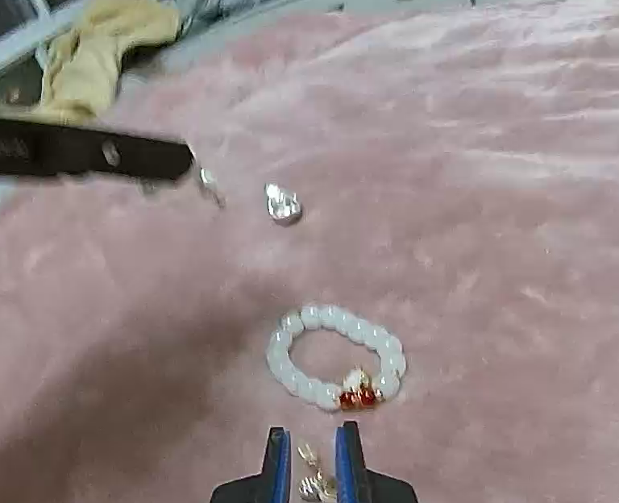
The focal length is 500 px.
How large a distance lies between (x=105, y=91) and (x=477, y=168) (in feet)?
5.61

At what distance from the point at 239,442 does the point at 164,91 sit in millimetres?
548

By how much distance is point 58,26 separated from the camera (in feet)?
6.75

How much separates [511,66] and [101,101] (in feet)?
5.23

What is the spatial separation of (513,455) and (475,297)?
7.7 centimetres

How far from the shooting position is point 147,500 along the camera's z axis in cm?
17.5

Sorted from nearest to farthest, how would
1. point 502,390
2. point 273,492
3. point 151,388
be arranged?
1. point 273,492
2. point 502,390
3. point 151,388

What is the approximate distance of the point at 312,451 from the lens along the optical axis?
17.1cm

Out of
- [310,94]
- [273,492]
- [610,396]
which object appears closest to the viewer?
[273,492]

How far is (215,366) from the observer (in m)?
0.23

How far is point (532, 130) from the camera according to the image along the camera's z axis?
0.28 metres

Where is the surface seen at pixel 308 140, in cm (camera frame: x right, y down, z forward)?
(-0.1, -9.0, 39.5)

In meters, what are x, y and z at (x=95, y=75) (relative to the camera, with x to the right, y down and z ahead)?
(-0.814, -0.697, 1.698)

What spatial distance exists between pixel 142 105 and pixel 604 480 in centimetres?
63.8

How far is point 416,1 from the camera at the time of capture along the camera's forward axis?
150.5 centimetres

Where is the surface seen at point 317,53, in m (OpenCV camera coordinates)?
(0.010, -0.277, 0.653)

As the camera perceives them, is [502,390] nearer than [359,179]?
Yes

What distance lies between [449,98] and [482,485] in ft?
1.02

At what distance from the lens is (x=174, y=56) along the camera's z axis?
188.9cm

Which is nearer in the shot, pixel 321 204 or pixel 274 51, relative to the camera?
pixel 321 204

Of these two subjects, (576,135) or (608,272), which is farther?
(576,135)

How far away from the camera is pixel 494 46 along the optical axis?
422mm

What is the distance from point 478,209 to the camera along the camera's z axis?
241mm
